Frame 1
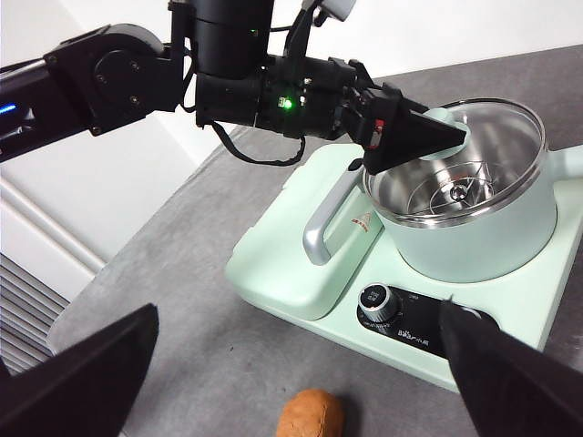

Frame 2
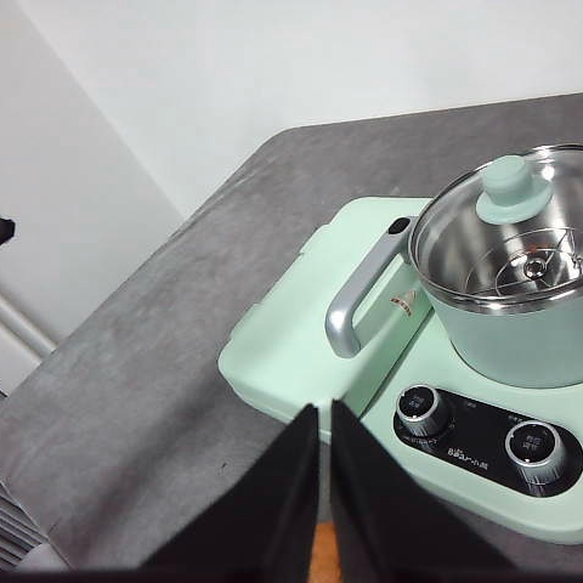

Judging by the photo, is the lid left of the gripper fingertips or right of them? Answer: right
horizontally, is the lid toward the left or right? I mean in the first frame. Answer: right
